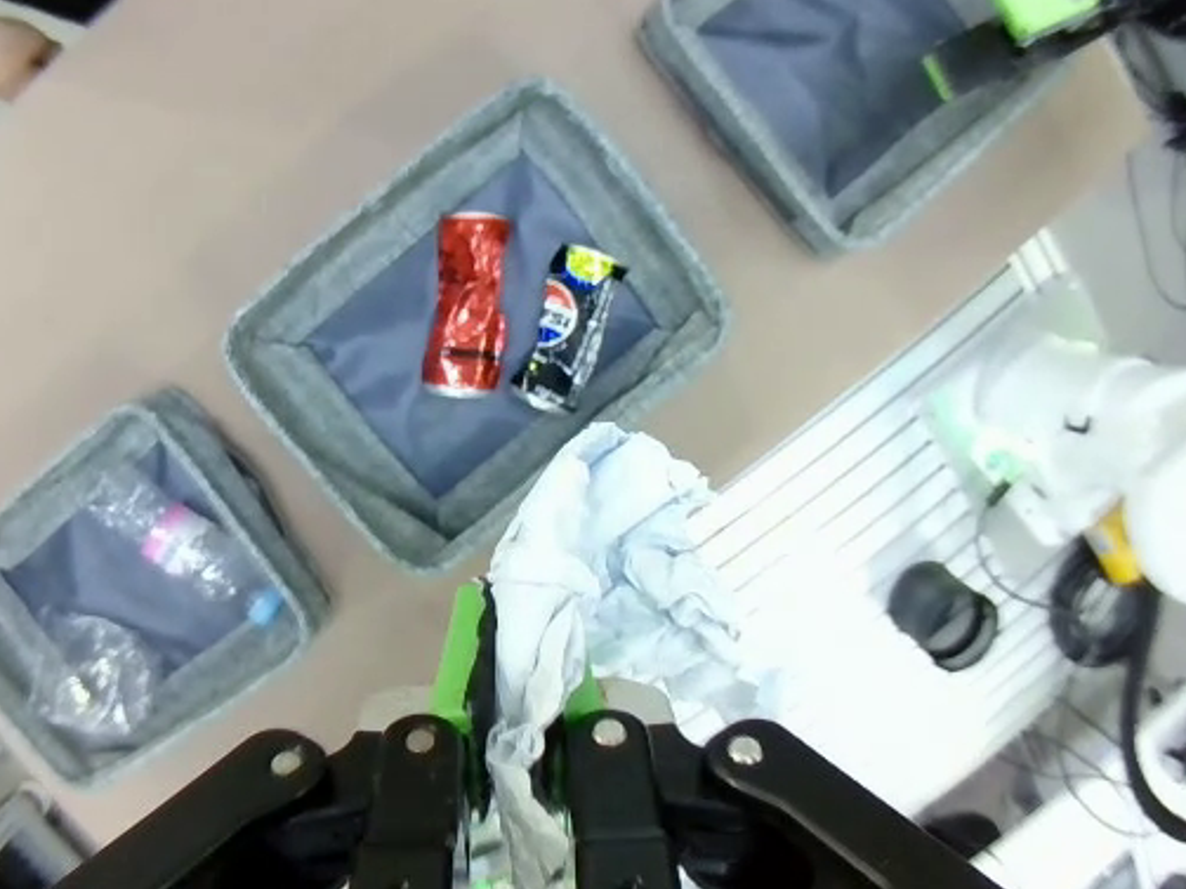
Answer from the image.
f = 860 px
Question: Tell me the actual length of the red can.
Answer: 4.9 inches

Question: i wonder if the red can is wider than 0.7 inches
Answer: yes

